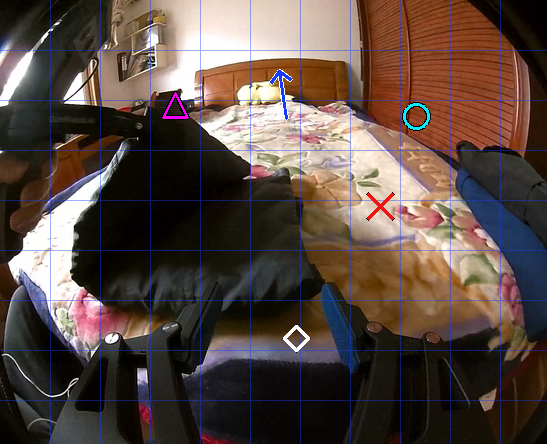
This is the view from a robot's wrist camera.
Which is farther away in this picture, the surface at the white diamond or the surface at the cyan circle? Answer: The surface at the cyan circle
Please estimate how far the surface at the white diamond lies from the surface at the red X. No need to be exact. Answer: About 26 cm
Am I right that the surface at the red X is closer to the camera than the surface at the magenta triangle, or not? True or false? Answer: True
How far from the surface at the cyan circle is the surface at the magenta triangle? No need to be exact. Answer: About 159 cm
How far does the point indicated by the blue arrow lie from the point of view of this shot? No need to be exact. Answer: About 148 cm
